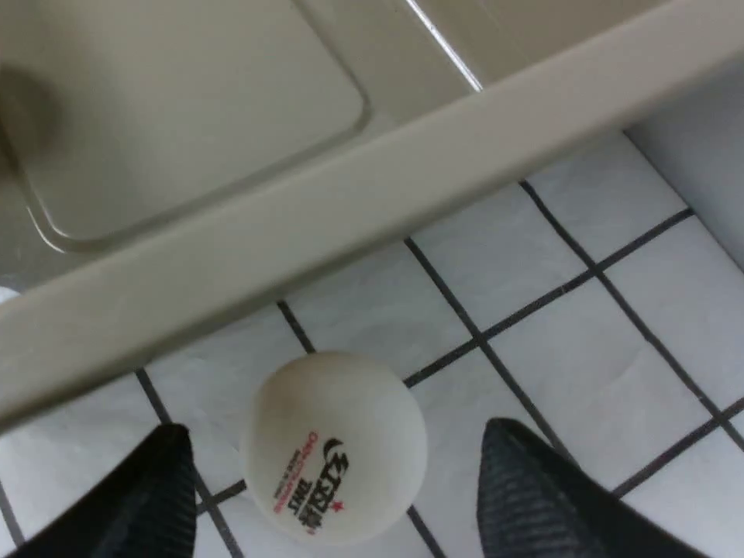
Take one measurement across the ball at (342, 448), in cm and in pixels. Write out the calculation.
Actual size ≈ 3.7 cm
Edge pixels: (240, 448), (426, 448)
Size in the image = 426 - 240 = 186 px
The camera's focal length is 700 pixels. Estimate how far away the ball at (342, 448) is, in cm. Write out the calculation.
Depth = focal length · actual size / size in the image = 700 · 3.7 / 186 = 13.9 cm
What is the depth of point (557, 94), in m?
0.097
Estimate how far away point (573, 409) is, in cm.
17.2
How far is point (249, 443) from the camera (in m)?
0.139
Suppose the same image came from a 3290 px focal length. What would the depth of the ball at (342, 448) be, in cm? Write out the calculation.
Depth = focal length · actual size / size in the image = 3290 · 3.7 / 186 = 65.4 cm
